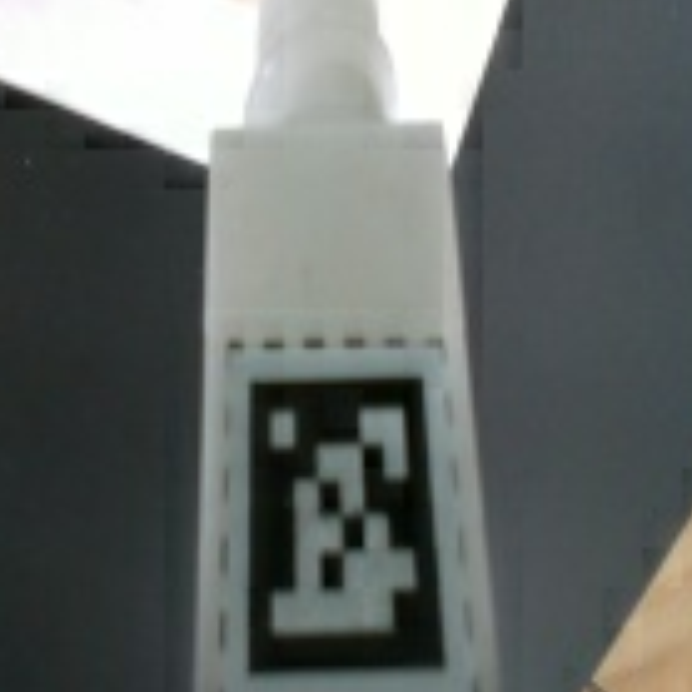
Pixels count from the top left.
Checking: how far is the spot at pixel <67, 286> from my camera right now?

Roughly 9.4 inches

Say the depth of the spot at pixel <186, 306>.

Roughly 9.7 inches

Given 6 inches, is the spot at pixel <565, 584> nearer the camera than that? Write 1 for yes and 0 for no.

0

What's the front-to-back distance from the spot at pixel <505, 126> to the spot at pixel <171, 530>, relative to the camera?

Roughly 2.2 inches

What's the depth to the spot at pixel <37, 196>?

Roughly 8.9 inches

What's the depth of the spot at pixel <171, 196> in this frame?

Roughly 9.1 inches

